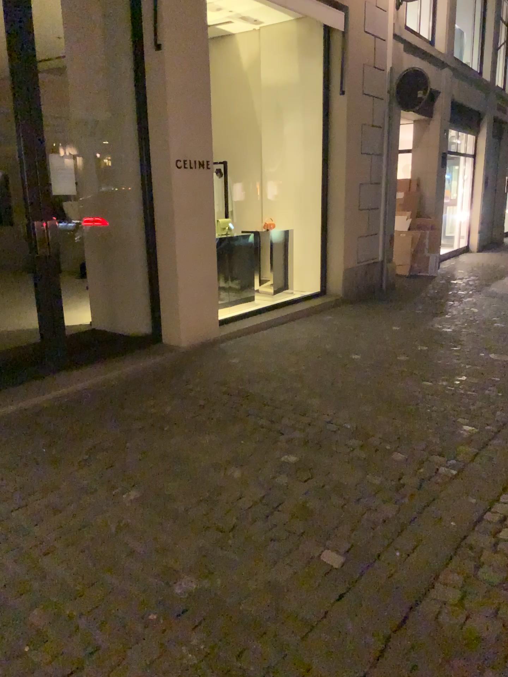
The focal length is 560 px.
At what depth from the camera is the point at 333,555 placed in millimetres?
2367

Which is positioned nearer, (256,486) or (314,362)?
(256,486)

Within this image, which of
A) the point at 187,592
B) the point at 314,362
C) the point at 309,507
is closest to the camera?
the point at 187,592

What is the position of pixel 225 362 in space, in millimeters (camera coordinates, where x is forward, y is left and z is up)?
(4934, 246, -275)

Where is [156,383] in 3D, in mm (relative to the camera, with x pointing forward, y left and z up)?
(4398, 759, -411)

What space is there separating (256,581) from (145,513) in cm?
71

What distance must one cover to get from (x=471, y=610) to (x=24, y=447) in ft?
8.32

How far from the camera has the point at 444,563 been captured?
230 centimetres

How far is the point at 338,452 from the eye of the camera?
330 cm

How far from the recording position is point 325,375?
15.1 feet

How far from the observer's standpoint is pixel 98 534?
98.2 inches

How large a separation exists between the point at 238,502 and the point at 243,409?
1189mm

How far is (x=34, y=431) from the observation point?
3.55 m

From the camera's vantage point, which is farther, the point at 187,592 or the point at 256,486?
the point at 256,486

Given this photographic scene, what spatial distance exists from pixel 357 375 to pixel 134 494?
234 cm

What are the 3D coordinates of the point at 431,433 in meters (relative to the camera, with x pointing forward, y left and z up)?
(3.55, -1.13, -0.65)

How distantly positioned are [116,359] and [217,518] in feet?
8.10

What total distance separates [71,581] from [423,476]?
184 cm

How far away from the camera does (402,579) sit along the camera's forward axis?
7.27ft

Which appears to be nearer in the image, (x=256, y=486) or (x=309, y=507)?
(x=309, y=507)

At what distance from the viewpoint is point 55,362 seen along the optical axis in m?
4.41

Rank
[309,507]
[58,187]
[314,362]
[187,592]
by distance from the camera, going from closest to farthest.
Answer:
[187,592] → [309,507] → [58,187] → [314,362]

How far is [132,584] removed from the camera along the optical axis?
218 centimetres
